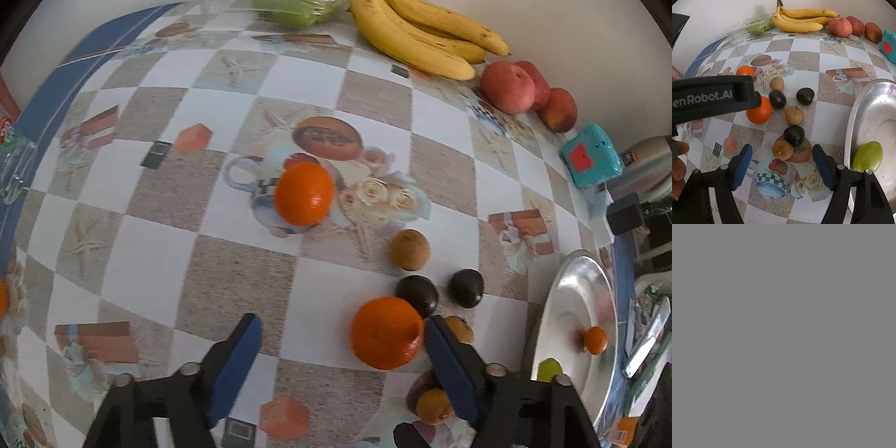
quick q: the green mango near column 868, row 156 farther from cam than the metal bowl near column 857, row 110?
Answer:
no
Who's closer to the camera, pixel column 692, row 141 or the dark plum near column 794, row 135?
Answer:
That's the dark plum near column 794, row 135.
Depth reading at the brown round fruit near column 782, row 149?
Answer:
Looks like 0.117 m.
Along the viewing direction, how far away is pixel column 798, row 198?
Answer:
It's roughly 0.104 m from the lens.
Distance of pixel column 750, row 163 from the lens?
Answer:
0.136 m.
